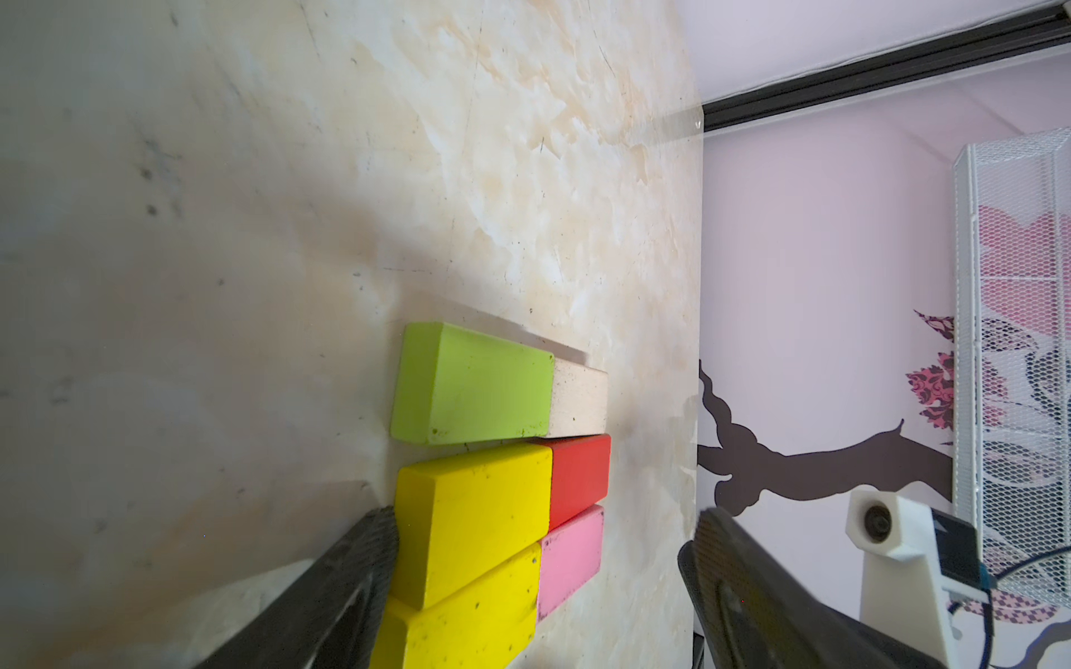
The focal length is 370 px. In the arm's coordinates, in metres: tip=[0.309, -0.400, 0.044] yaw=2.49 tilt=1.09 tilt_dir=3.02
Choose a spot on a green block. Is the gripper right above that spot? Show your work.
Green block: at (474, 386)
Spot straight below the gripper: (482, 512)
Gap right in the picture ≈ -0.003 m
Gap up in the picture ≈ 0.034 m
Picture right, in the arm's axes = (cos(yaw), sin(yaw)) = (cos(2.49), sin(2.49)) = (-0.795, 0.606)
Picture up, in the arm's axes = (-sin(yaw), cos(yaw)) = (-0.606, -0.795)
Move = gap right × picture right + gap up × picture up = -0.003 × (-0.795, 0.606) + 0.034 × (-0.606, -0.795) = (-0.018, -0.029) m
New position = tip + move = (0.309, -0.400) + (-0.018, -0.029) = (0.291, -0.429) m
Distance to move = √((-0.018)² + (-0.029)²) = 0.034 m
Lined up (within 0.02 m)? 0.034 ≥ 0.02, so no
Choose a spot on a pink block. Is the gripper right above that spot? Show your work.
Pink block: at (570, 561)
Spot straight below the gripper: (482, 512)
Gap right in the picture ≈ 0.057 m
Gap up in the picture ≈ -0.042 m
Picture right, in the arm's axes = (cos(yaw), sin(yaw)) = (cos(2.49), sin(2.49)) = (-0.795, 0.606)
Picture up, in the arm's axes = (-sin(yaw), cos(yaw)) = (-0.606, -0.795)
Move = gap right × picture right + gap up × picture up = 0.057 × (-0.795, 0.606) + (-0.042) × (-0.606, -0.795) = (-0.020, 0.068) m
New position = tip + move = (0.309, -0.400) + (-0.020, 0.068) = (0.289, -0.332) m
Distance to move = √((-0.020)² + 0.068²) = 0.071 m
Lined up (within 0.02 m)? 0.071 ≥ 0.02, so no
